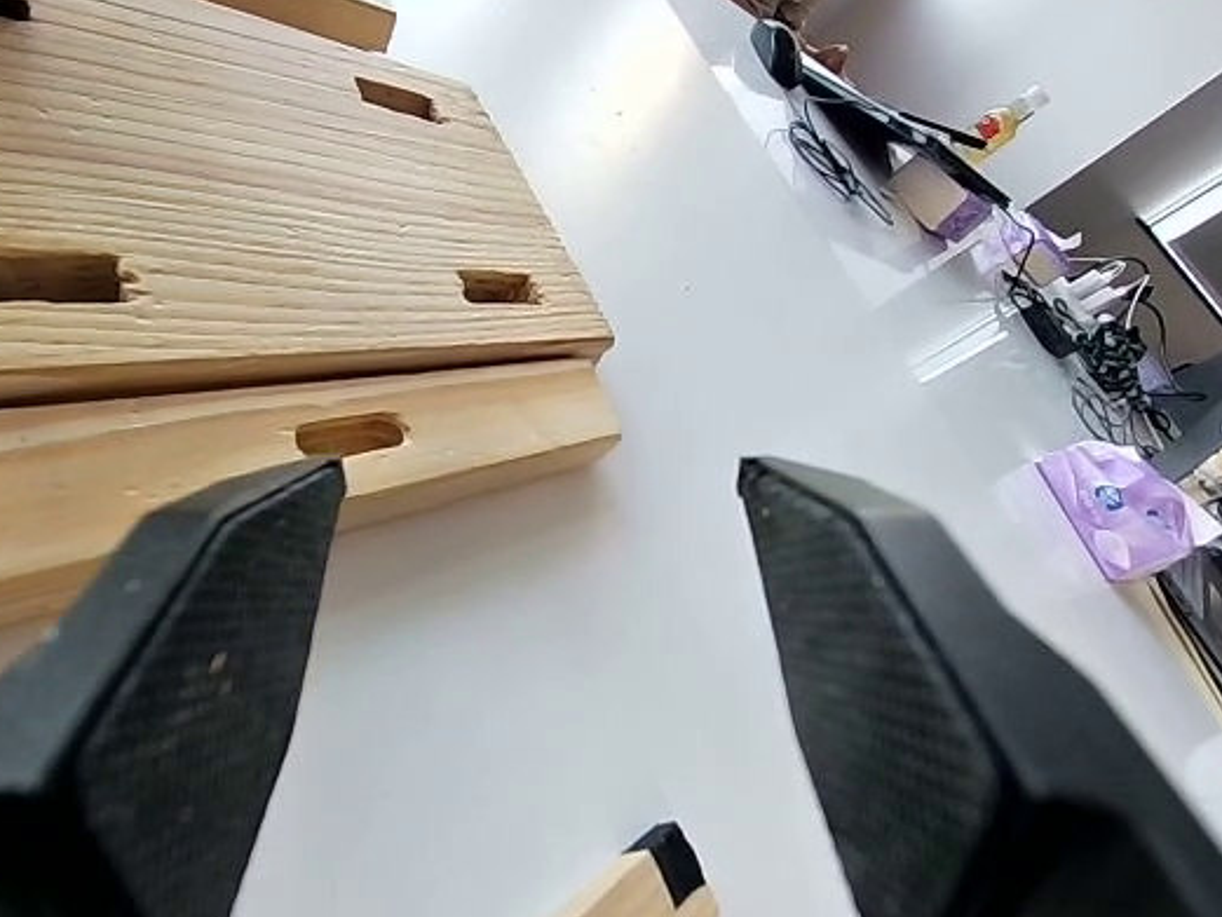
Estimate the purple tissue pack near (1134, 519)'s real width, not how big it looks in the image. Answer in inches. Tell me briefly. Best guess: 3.1 inches.
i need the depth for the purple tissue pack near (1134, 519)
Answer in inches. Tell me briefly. Around 23.3 inches.
